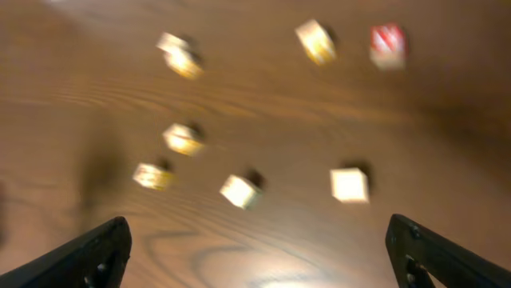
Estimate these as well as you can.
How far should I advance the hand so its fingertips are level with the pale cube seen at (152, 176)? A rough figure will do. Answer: Close to 27 cm.
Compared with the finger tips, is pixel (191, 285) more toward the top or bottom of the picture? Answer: Pixel (191, 285) is closer to the bottom edge than the finger tips.
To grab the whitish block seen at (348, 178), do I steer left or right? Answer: Right for the whitish block seen at (348, 178).
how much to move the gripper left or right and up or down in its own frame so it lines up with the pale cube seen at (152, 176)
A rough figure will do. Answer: Go 16 cm left and 14 cm down.
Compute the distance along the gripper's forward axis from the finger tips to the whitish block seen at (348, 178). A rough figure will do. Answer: I'd say 17 cm.
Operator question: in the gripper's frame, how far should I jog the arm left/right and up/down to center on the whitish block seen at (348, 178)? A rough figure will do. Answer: You'd move 10 cm right and 8 cm down.
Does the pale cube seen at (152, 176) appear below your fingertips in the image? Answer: No.
